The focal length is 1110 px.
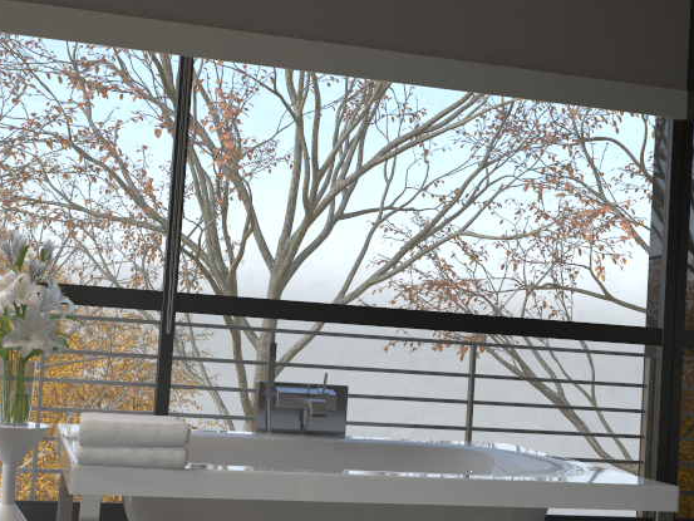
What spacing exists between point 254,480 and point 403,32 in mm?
2900

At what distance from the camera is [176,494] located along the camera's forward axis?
3.20 meters

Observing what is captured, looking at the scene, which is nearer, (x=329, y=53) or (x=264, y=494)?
(x=264, y=494)

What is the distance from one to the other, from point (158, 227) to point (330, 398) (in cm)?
1399

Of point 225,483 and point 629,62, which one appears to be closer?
point 225,483

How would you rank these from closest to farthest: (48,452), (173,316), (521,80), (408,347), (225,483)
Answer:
(225,483) → (173,316) → (521,80) → (408,347) → (48,452)

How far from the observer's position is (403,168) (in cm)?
736

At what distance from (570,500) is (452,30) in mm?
2780

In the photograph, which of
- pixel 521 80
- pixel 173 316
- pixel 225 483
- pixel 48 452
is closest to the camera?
pixel 225 483

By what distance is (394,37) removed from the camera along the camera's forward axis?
5.49 m

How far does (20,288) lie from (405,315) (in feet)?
6.28

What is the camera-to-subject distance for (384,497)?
11.1 feet

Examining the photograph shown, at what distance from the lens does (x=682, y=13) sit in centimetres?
595

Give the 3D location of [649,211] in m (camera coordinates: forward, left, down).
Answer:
(8.10, -2.17, -0.35)

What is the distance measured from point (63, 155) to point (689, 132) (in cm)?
367

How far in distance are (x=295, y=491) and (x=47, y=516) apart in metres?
2.06

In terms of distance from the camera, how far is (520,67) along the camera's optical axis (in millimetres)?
5671

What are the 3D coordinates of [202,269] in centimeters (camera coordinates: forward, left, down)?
(1670, 218, 13)

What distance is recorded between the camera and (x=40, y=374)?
27.1 feet

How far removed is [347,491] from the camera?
3350 millimetres

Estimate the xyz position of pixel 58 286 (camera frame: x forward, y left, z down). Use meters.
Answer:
(4.54, 1.19, 0.11)

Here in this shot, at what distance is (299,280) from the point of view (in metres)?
6.97

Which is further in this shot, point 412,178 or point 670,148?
point 412,178
